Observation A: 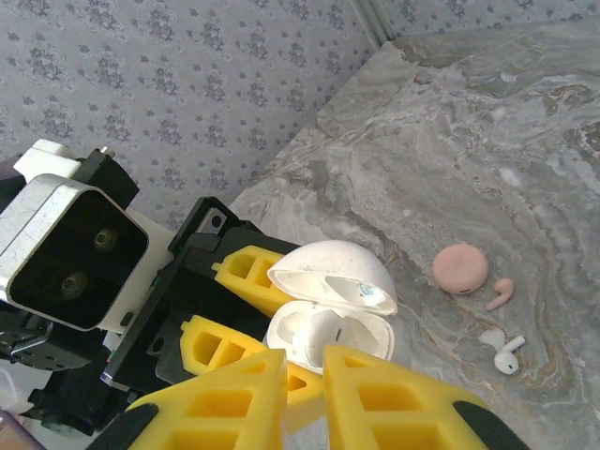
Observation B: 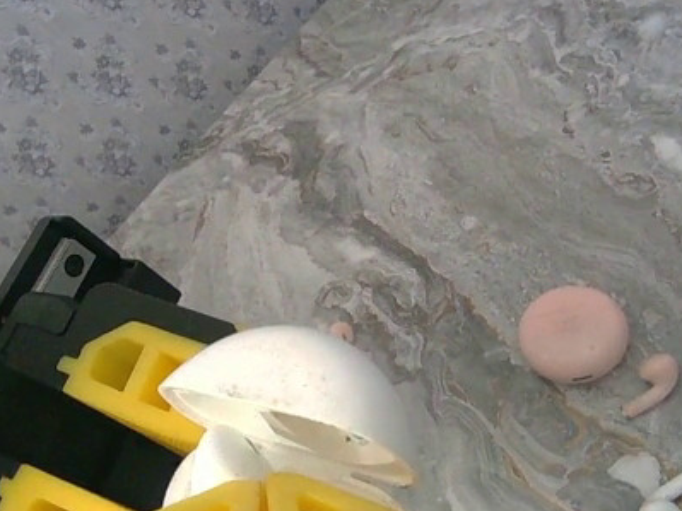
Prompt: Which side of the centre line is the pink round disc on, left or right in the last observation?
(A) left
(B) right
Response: B

